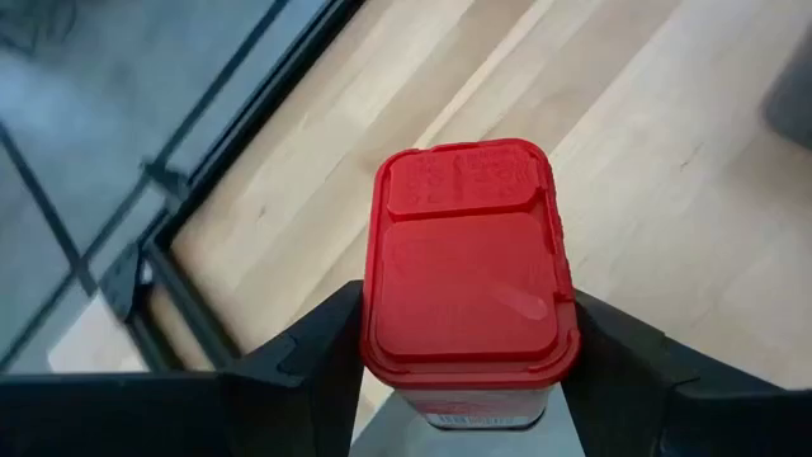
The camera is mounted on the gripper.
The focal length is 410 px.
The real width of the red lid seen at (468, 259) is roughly 4.7 centimetres.
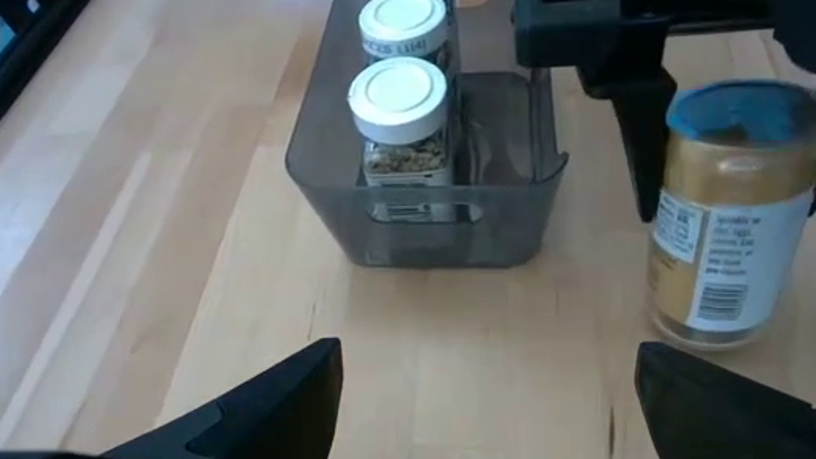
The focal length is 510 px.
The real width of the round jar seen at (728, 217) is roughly 5.5 centimetres.
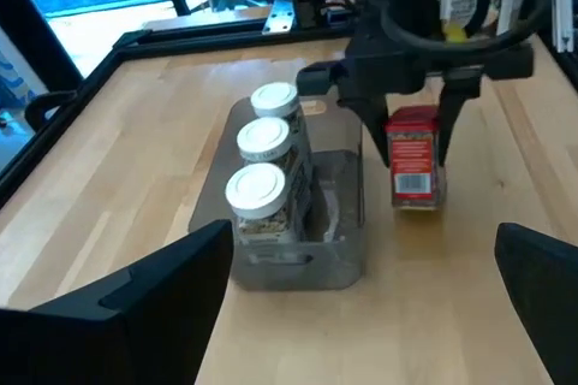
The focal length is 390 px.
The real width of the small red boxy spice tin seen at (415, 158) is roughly 3.9 centimetres.
